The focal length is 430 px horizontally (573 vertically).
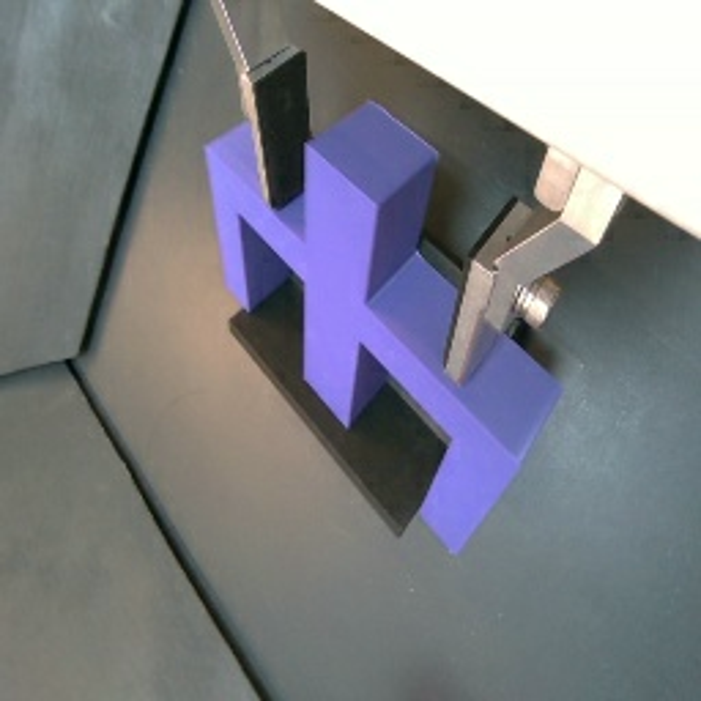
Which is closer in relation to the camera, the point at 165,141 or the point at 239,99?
the point at 239,99

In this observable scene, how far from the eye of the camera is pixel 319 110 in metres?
0.24

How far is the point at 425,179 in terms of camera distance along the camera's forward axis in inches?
5.45

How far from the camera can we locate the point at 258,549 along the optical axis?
0.889 ft

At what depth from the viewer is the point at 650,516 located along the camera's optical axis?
171mm

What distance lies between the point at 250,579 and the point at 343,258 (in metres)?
0.20

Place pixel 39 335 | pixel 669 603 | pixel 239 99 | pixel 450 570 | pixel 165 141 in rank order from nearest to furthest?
1. pixel 669 603
2. pixel 450 570
3. pixel 239 99
4. pixel 165 141
5. pixel 39 335

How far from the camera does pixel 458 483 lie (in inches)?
6.02

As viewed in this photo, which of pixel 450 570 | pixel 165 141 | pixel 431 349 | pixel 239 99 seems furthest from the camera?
pixel 165 141

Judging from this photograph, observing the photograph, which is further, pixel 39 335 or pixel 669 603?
pixel 39 335

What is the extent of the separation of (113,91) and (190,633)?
0.908ft

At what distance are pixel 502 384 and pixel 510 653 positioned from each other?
119 millimetres

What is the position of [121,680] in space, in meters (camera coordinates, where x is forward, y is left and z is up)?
(0.267, 0.139, -0.156)

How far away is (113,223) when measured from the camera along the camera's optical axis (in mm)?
315

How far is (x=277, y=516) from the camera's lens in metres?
0.26

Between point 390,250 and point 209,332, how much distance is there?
0.18 meters

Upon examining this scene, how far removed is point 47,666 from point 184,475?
11.7 cm

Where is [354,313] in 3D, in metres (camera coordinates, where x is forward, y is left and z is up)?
(0.155, -0.004, 0.010)

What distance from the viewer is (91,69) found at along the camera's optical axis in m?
0.28

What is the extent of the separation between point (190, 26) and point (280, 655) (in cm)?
31.3

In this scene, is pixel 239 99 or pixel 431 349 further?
pixel 239 99

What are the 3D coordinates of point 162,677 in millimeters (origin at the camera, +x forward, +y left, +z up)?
(268, 114, -156)

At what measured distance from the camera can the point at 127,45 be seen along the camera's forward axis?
0.911ft
